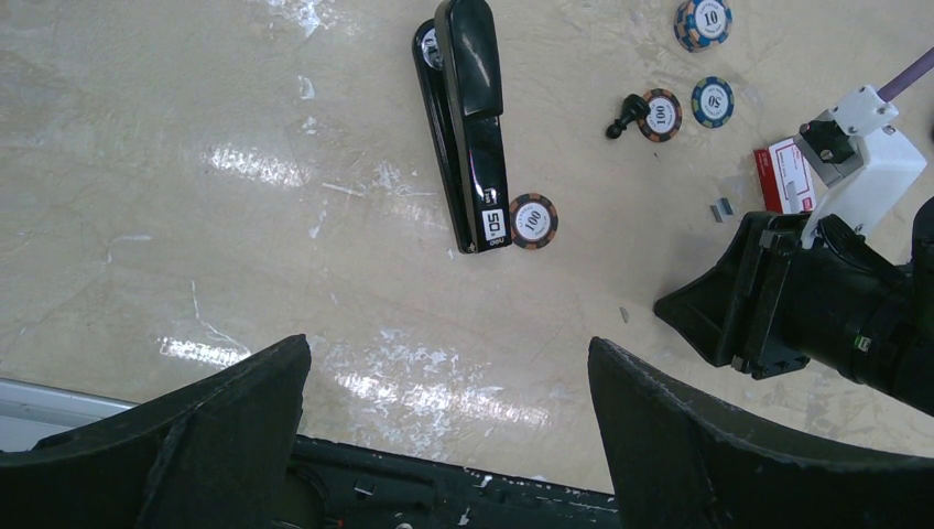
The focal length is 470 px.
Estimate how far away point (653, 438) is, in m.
0.096
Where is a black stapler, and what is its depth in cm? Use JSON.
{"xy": [455, 50], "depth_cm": 24.8}
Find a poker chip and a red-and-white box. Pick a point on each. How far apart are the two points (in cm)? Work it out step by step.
Poker chip: at (533, 212), depth ≈ 33.6 cm
Red-and-white box: at (783, 165), depth ≈ 38.3 cm
Difference in the image plane ≈ 21.5 cm
Depth difference = 38.3 - 33.6 = 4.7 cm
Total distance = √(difference in the image plane² + depth difference²) = √(21.5² + 4.7²) = 22.0 cm
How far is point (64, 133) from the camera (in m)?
0.257
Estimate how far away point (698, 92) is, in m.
0.368
